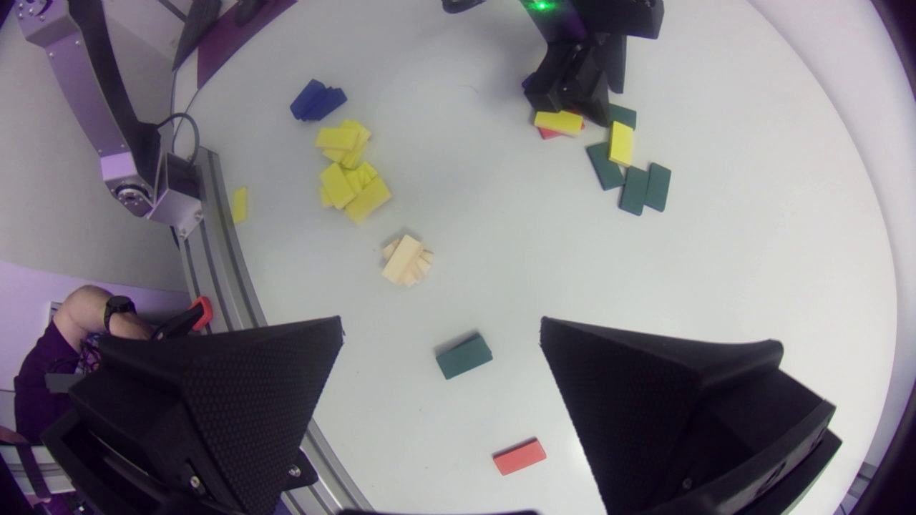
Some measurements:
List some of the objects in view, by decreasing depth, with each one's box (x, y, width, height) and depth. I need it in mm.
- yellow block: [231, 187, 17, 37], 342 mm
- blue block: [303, 88, 44, 33], 322 mm
- blue block: [290, 79, 36, 40], 307 mm
- yellow block: [345, 177, 46, 48], 286 mm
- yellow block: [315, 127, 44, 24], 283 mm
- yellow block: [320, 163, 36, 46], 282 mm
- yellow block: [382, 235, 41, 49], 269 mm
- yellow block: [534, 111, 49, 25], 266 mm
- dark green block: [609, 104, 28, 26], 260 mm
- dark green block: [586, 142, 38, 49], 255 mm
- yellow block: [609, 122, 24, 45], 253 mm
- dark green block: [437, 334, 55, 46], 249 mm
- dark green block: [619, 167, 30, 48], 248 mm
- dark green block: [645, 163, 26, 49], 244 mm
- red block: [493, 438, 53, 38], 228 mm

